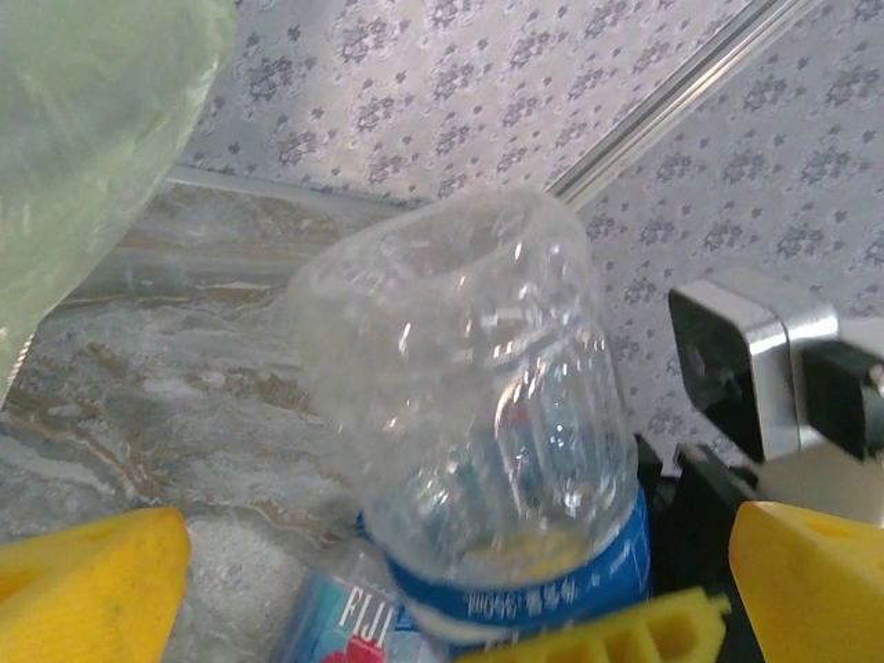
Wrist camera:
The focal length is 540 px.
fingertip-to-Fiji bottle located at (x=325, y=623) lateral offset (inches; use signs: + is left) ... 2.9
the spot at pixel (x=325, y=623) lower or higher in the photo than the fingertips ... lower
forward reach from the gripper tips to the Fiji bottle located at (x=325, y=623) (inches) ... 5.2
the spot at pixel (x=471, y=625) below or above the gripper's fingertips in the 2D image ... below
